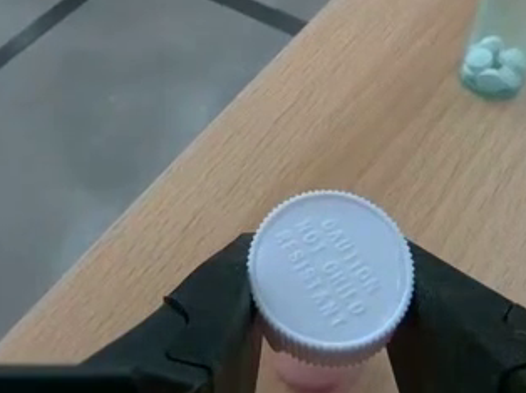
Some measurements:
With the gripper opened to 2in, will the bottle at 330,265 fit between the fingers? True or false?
True.

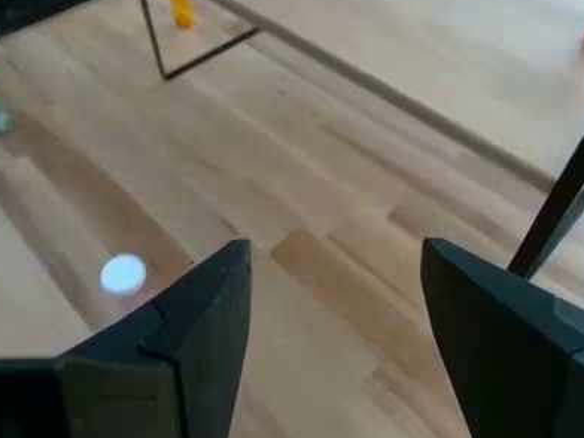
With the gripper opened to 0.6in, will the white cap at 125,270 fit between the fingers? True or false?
False.

